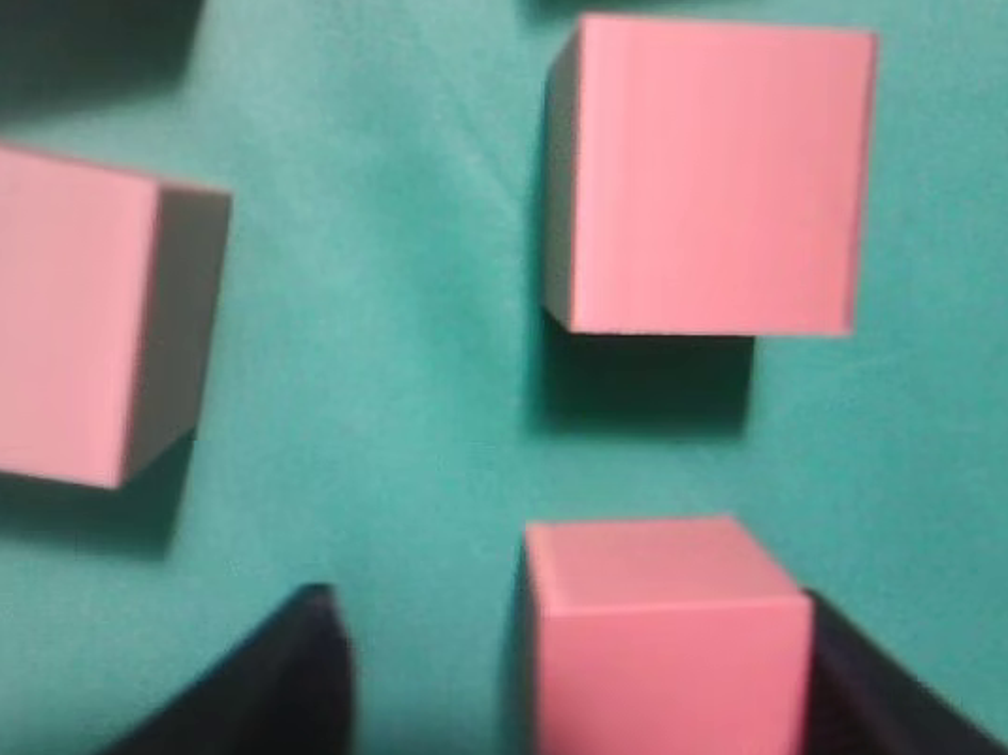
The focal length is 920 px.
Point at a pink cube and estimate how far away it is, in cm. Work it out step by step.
Pixel: (660, 682)
Edges: (532, 694), (810, 683)
Span in pixels = √((810 − 532)² + (694 − 683)²) = 278 px
Real span ≈ 3.1 cm
Depth = focal length × real span ÷ span in pixels = 920 × 3.1 ÷ 278 = 10.3 cm
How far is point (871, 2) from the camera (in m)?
0.120
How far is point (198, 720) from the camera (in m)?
0.085
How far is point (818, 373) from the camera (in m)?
0.128
